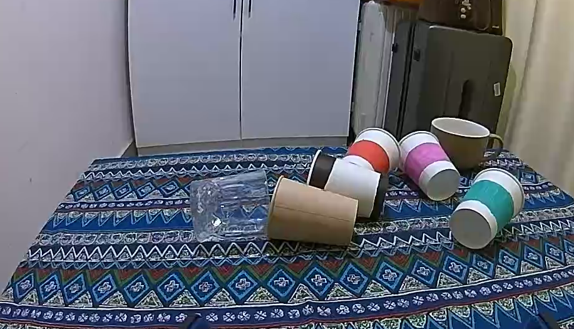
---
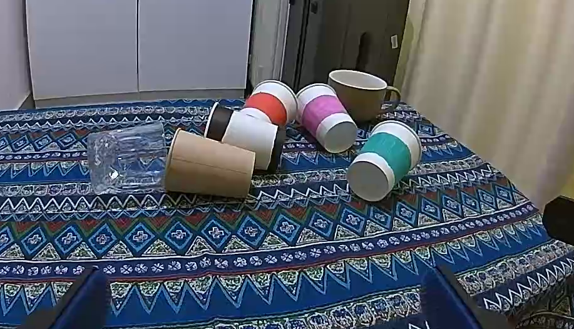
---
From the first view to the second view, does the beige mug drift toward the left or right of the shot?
left
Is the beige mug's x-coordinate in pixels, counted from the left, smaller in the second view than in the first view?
yes
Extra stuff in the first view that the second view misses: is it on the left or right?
left
